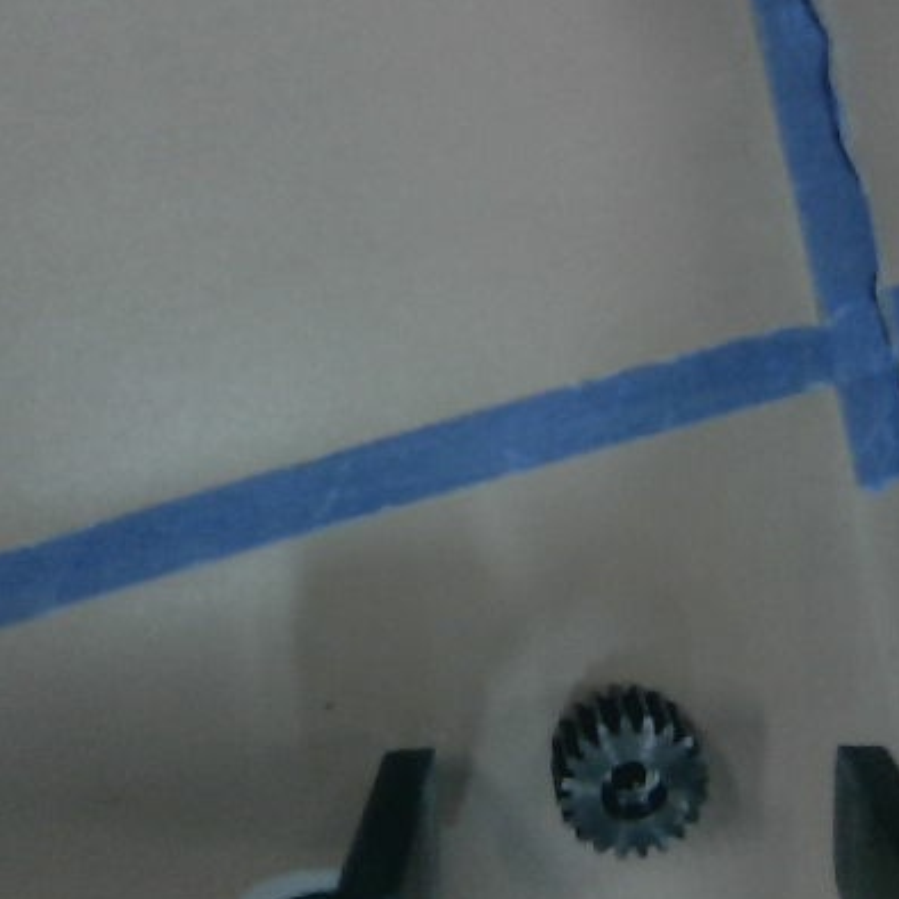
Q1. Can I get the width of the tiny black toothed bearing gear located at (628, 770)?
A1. 22 millimeters

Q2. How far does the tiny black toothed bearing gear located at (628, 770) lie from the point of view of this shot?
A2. 153 millimeters

